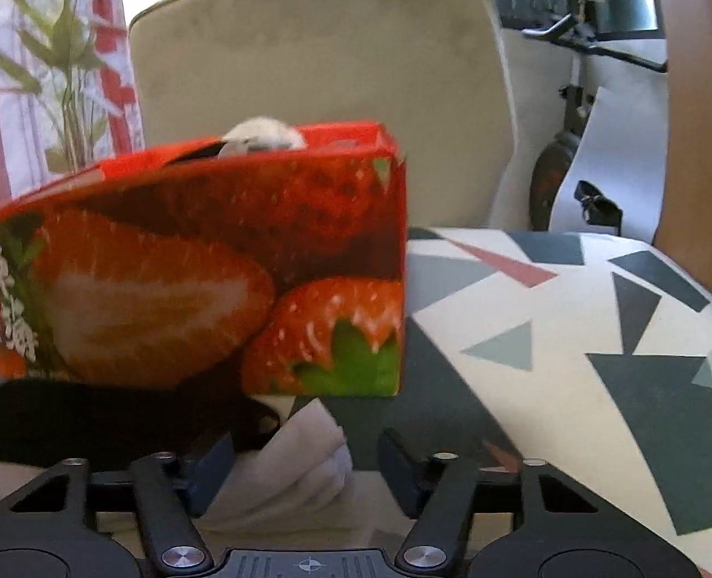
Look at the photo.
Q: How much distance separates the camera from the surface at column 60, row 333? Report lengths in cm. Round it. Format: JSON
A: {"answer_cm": 20}
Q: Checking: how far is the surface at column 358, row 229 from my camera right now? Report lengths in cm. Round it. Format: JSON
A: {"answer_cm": 17}
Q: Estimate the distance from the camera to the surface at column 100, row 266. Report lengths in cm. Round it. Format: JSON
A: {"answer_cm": 18}
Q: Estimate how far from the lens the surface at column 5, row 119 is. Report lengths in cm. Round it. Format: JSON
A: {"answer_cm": 45}
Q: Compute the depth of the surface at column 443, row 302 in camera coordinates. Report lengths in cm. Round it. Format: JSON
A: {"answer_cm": 31}
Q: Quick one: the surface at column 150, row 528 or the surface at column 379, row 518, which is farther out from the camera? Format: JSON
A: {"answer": "surface at column 379, row 518"}
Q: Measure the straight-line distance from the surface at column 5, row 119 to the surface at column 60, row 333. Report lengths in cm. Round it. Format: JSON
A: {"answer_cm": 56}
